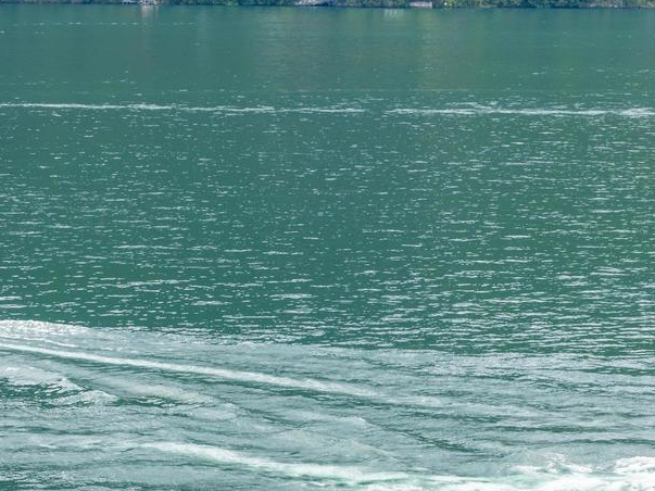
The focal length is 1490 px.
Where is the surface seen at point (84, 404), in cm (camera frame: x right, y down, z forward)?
(-1298, 850, 7854)

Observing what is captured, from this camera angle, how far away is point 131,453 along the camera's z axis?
71.9 metres

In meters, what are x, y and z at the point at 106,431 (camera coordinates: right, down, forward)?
(-11.15, 9.43, 74.51)

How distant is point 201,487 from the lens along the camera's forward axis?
68.2m

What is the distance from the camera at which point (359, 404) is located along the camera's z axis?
7930 cm

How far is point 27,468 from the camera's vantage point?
69.9m

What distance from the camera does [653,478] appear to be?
7099 centimetres

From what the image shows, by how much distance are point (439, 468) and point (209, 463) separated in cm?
1099

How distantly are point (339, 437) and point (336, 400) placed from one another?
5.68m

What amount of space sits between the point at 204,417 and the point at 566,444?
18.3m

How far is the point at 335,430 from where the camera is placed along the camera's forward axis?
75.2 m

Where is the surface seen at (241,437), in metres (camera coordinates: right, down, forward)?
(-4.28, 9.57, 73.82)

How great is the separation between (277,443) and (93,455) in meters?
9.02

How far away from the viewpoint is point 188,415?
76.8m

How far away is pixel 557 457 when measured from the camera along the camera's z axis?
73181 millimetres

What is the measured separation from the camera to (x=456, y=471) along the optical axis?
7090cm
